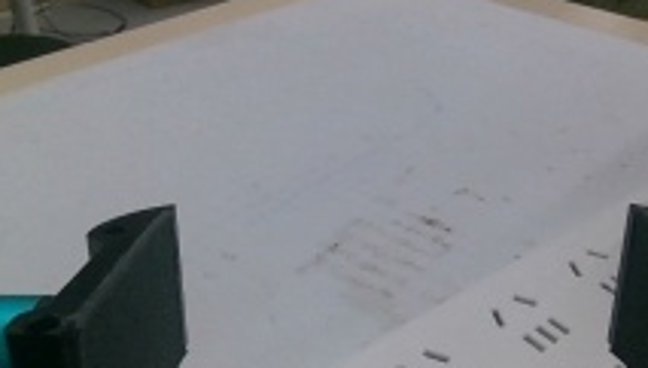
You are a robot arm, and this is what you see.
[INFO] distance camera to the spot at pixel (135, 314): 9 cm.
[INFO] the spot at pixel (384, 177) range from camera: 34 cm.
[INFO] d(the spot at pixel (68, 132), the spot at pixel (412, 299)): 22 cm.
[INFO] distance camera to the spot at pixel (193, 363): 23 cm.
[INFO] measured depth of the spot at pixel (412, 299): 26 cm.
